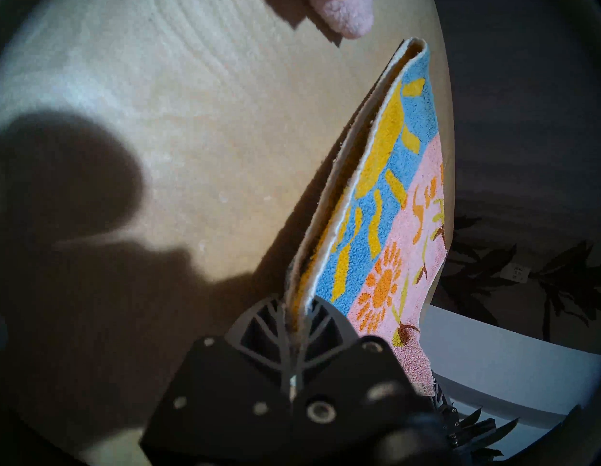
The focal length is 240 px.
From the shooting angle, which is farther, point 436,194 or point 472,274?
point 472,274

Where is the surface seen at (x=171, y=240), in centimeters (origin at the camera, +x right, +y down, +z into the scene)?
(-4.6, 0.3, 8.1)

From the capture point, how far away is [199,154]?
81 mm

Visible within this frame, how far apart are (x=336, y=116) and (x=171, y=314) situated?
0.133 m

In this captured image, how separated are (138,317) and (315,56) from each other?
0.467 feet

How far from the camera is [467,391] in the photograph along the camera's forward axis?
62.4 centimetres

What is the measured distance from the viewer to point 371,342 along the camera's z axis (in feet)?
0.251

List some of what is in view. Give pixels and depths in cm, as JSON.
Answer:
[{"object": "towel", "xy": [392, 206], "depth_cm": 20.5}]

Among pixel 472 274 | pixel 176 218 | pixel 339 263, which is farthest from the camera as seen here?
pixel 472 274

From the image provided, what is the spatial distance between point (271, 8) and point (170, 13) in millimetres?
48

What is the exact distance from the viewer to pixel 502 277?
93.8 centimetres

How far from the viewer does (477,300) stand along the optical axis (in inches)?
39.33

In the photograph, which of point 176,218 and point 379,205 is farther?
point 379,205

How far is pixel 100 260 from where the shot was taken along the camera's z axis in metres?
0.064

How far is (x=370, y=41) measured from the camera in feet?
0.472

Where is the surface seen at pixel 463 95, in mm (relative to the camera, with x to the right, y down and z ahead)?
(597, -499, 743)

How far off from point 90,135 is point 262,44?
0.243 feet

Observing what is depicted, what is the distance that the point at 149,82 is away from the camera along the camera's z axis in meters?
0.062
